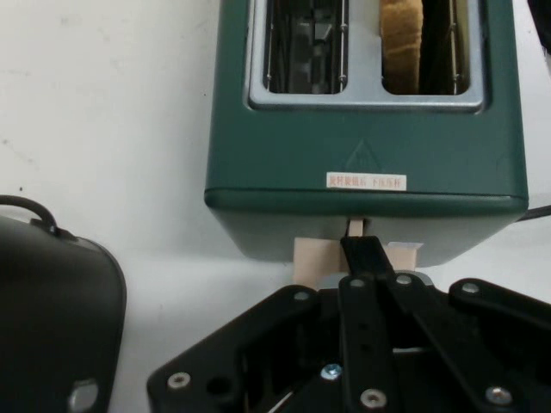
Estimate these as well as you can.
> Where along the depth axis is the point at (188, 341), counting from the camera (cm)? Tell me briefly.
34.6 cm.
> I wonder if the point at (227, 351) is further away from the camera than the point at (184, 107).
No
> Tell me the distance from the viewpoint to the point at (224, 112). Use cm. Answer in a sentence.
I'd estimate 21.4 cm.
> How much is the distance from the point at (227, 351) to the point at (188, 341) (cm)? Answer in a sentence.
The distance is about 23.9 cm.
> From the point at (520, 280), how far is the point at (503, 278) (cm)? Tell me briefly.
1.1 cm or so.
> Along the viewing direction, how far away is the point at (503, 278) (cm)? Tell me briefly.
Maybe 34.3 cm.
